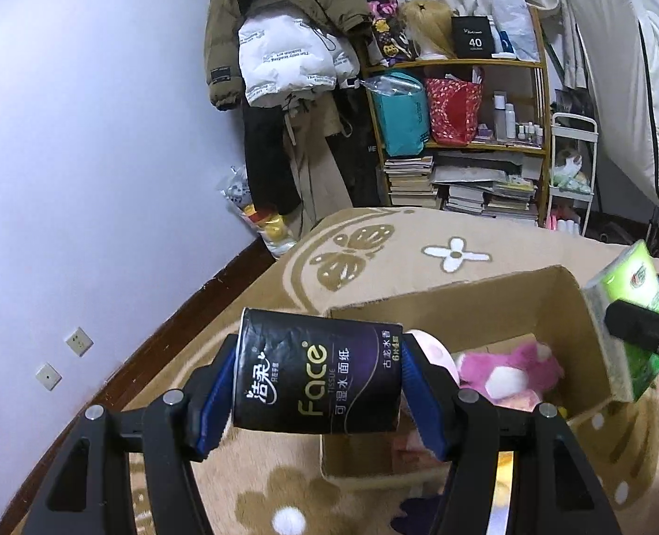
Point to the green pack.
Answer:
(631, 283)

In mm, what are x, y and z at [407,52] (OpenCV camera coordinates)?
(296, -796, 830)

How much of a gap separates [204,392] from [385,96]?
3.452 ft

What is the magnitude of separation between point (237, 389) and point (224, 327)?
36.8 cm

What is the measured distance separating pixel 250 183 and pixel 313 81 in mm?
506

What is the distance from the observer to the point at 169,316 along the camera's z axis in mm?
1079

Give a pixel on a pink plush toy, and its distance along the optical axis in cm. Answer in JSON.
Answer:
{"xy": [507, 370], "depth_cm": 21.8}

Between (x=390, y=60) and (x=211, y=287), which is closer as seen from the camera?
(x=390, y=60)

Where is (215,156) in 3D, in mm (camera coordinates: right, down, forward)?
(-483, -475, 1108)

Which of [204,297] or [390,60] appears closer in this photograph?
[390,60]

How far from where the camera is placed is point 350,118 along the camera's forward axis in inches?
44.79

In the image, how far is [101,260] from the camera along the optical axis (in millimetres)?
795

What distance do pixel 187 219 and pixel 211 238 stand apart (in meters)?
0.151

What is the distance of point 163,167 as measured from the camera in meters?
0.929

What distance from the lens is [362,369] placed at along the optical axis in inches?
4.04

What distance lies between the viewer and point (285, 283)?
48.9 centimetres

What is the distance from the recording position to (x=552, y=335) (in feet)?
0.788

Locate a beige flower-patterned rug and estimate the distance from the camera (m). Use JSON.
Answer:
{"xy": [418, 249], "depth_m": 0.466}

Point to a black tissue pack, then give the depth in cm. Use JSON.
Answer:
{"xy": [316, 374], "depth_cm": 9.8}

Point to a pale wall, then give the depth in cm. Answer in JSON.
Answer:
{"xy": [90, 146], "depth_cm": 66.5}

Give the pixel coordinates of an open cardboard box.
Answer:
(573, 315)

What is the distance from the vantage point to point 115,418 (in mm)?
62

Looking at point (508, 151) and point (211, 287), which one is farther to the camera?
point (211, 287)
